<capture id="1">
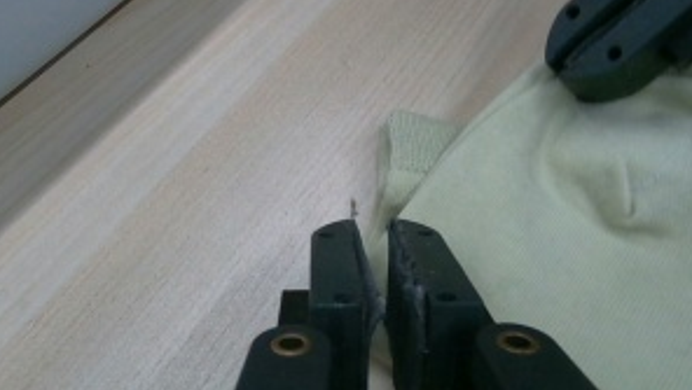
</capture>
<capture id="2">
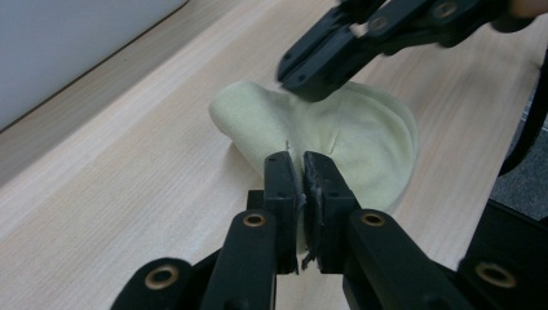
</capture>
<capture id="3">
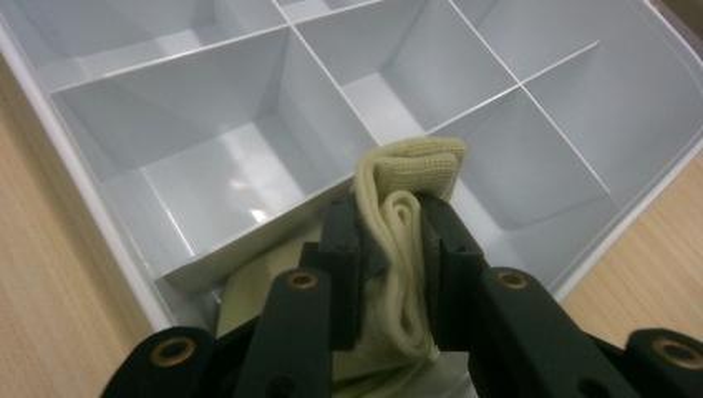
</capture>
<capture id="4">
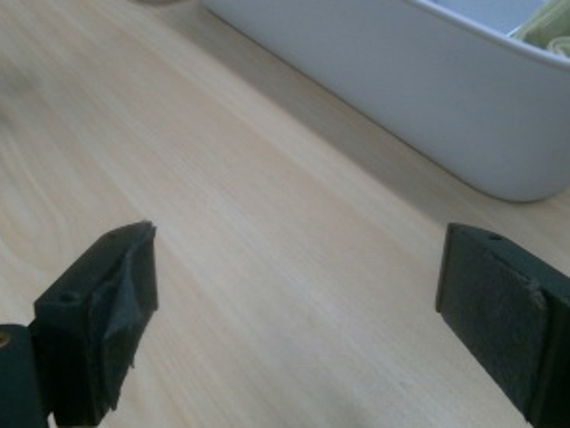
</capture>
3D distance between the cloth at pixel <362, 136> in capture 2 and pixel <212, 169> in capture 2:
8.3 centimeters
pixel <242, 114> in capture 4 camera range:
24.9 centimeters
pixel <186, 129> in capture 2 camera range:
17.0 centimeters
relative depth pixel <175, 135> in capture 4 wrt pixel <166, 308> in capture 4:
6.2 centimeters
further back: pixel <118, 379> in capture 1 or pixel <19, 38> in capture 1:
Pixel <19, 38> in capture 1
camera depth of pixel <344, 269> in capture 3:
7.4 centimeters
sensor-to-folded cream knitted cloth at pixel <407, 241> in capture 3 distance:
8.8 centimeters
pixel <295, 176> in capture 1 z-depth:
13.8 centimeters
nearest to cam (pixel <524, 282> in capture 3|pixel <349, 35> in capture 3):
Pixel <524, 282> in capture 3
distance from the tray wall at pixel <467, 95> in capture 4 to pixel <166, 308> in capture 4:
15.5 centimeters
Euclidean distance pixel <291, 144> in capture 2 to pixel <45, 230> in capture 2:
13.3 centimeters
